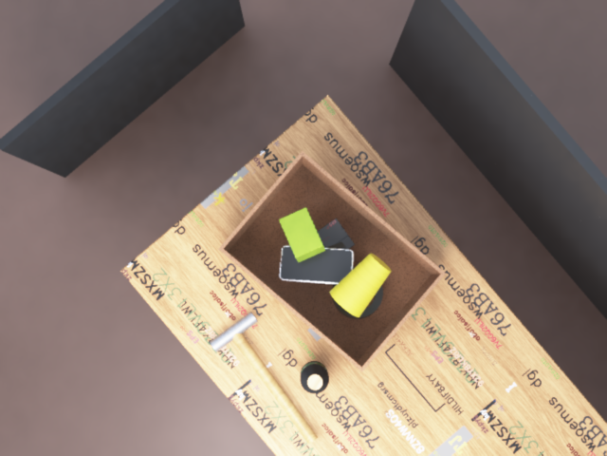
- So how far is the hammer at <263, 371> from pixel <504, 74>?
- My estimate is 0.86m.
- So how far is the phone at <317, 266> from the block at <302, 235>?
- My estimate is 0.08m.
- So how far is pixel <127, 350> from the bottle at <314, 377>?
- My estimate is 0.97m.
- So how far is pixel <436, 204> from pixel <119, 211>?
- My estimate is 0.82m.
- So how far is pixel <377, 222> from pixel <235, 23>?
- My estimate is 0.89m.
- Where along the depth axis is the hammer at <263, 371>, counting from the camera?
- The camera is 3.16m from the hammer at <263, 371>.
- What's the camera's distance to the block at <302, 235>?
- I'd estimate 3.01m.
